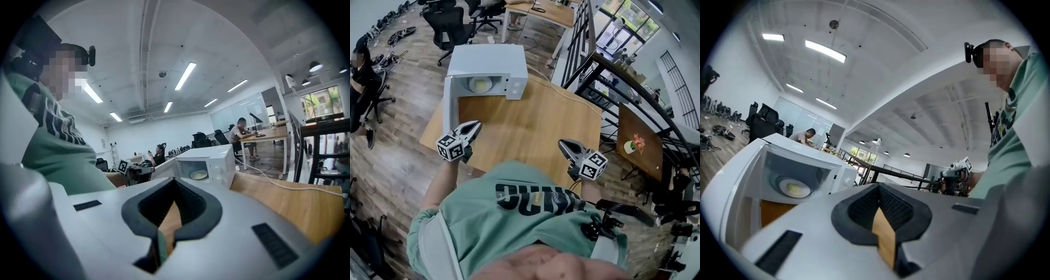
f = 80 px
The distance between the lens and the point at <104, 113> is 3.34 m.
Seen from the camera, the plate near <197, 175> lies at a depth of 0.68 m.
The depth at the point at <102, 150> is 3.73 m.
From the viewpoint of this photo, the point at <208, 123> is 6.43 m away.
The depth at the point at <185, 74> is 1.96 m.
